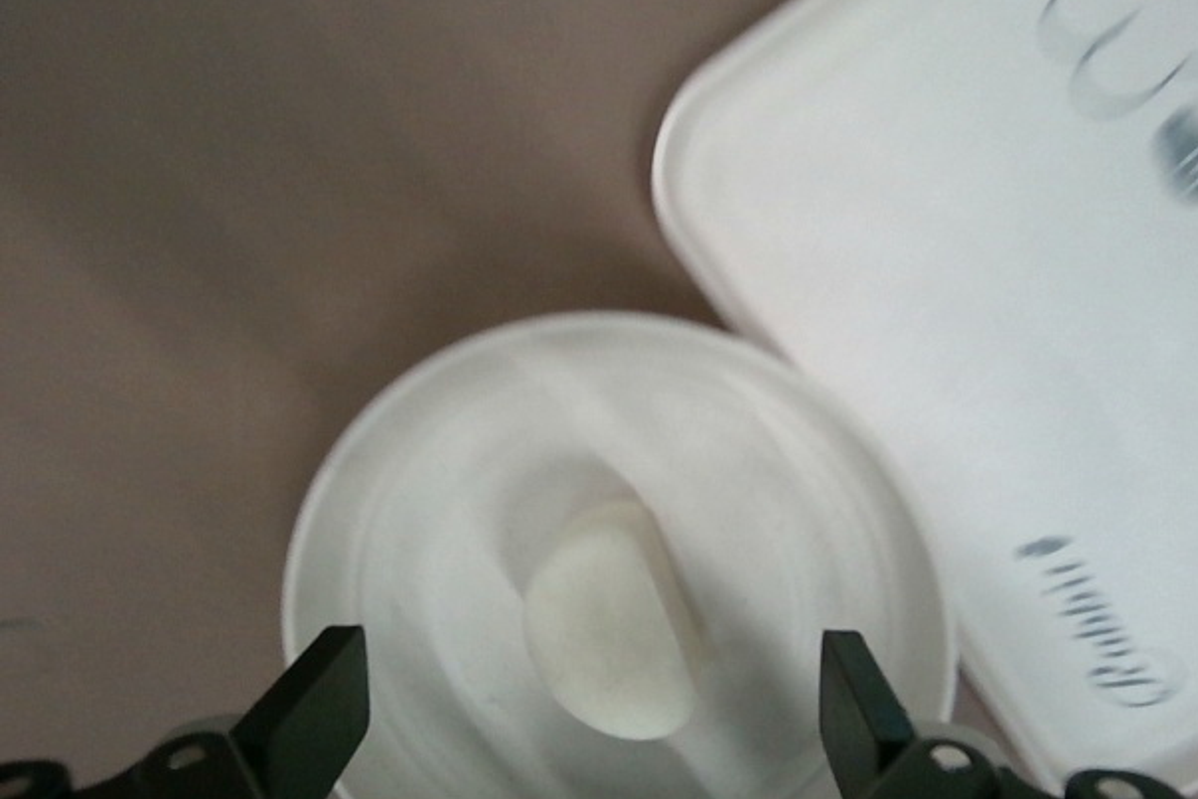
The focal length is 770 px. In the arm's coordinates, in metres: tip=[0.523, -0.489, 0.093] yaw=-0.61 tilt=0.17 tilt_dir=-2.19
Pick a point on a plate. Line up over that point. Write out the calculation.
Plate: pixel (398, 434)
Spot straight below the gripper: (607, 532)
Offset right in the image ≈ -0.060 m
Offset up in the image ≈ 0.032 m
Image right, in the arm's axes = (cos(yaw), sin(yaw)) = (cos(-0.61), sin(-0.61)) = (0.820, -0.573)
Image up, in the arm's axes = (-sin(yaw), cos(yaw)) = (0.573, 0.820)
Move = offset right × image right + offset up × image up = -0.060 × (0.820, -0.573) + 0.032 × (0.573, 0.820) = (-0.031, 0.061) m
New position = tip + move = (0.523, -0.489) + (-0.031, 0.061) = (0.492, -0.428) m
Length of the move = √((-0.031)² + 0.061²) = 0.068 m
Lined up already (within 0.02 m)? 0.068 ≥ 0.02, so no
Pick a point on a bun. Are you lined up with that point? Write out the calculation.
Bun: pixel (604, 627)
Spot straight below the gripper: (607, 532)
Offset right in the image ≈ -0.001 m
Offset up in the image ≈ -0.026 m
Image right, in the arm's axes = (cos(yaw), sin(yaw)) = (cos(-0.61), sin(-0.61)) = (0.820, -0.573)
Image up, in the arm's axes = (-sin(yaw), cos(yaw)) = (0.573, 0.820)
Move = offset right × image right + offset up × image up = -0.001 × (0.820, -0.573) + (-0.026) × (0.573, 0.820) = (-0.016, -0.021) m
New position = tip + move = (0.523, -0.489) + (-0.016, -0.021) = (0.507, -0.510) m
Length of the move = √((-0.016)² + (-0.021)²) = 0.026 m
Lined up (within 0.02 m)? 0.026 ≥ 0.02, so no
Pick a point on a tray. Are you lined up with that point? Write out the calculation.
Tray: pixel (994, 299)
Spot straight below the gripper: (607, 532)
Offset right in the image ≈ 0.116 m
Offset up in the image ≈ 0.066 m
Image right, in the arm's axes = (cos(yaw), sin(yaw)) = (cos(-0.61), sin(-0.61)) = (0.820, -0.573)
Image up, in the arm's axes = (-sin(yaw), cos(yaw)) = (0.573, 0.820)
Move = offset right × image right + offset up × image up = 0.116 × (0.820, -0.573) + 0.066 × (0.573, 0.820) = (0.133, -0.012) m
New position = tip + move = (0.523, -0.489) + (0.133, -0.012) = (0.656, -0.501) m
Length of the move = √(0.133² + (-0.012)²) = 0.134 m
Lined up (within 0.02 m)? 0.134 ≥ 0.02, so no
